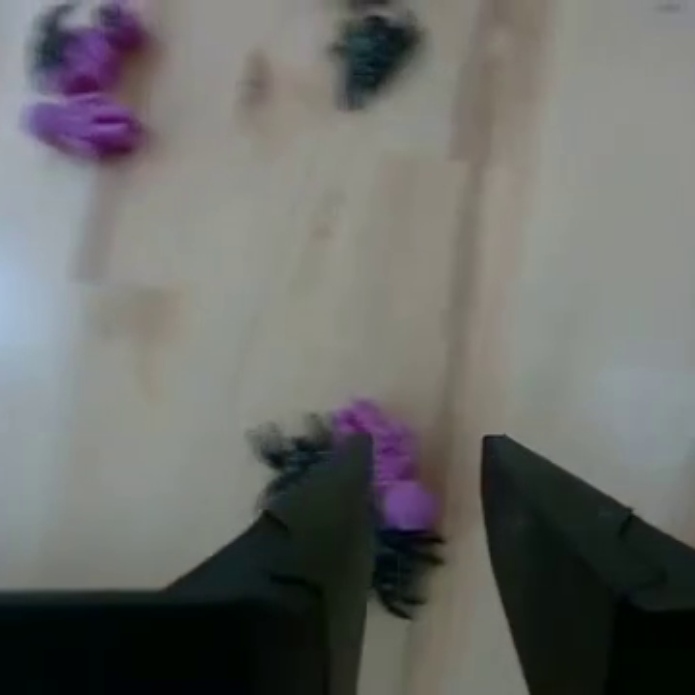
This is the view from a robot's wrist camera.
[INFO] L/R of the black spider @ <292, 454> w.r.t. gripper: left
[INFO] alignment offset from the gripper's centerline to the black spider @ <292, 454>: left: 3.1 cm, down: 2.6 cm
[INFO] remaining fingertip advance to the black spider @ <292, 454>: 4.9 cm
